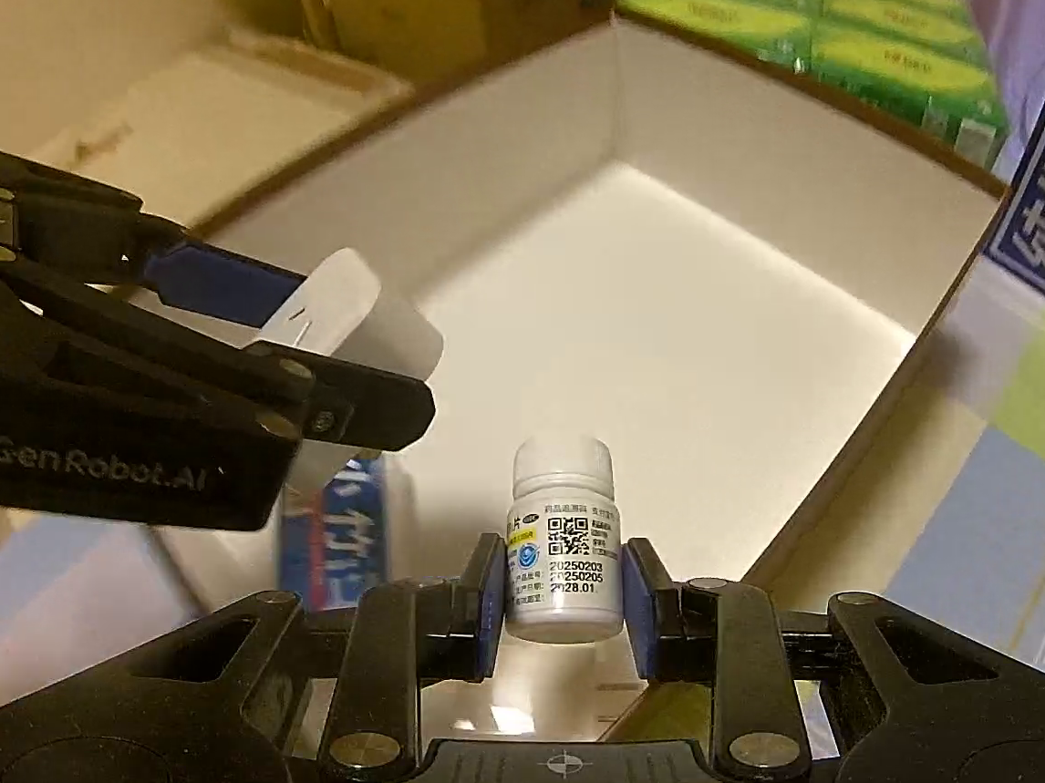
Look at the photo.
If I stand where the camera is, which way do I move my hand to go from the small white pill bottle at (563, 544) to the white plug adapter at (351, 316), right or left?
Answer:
Left.
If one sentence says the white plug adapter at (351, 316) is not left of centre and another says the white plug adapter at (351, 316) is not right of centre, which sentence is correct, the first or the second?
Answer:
The second.
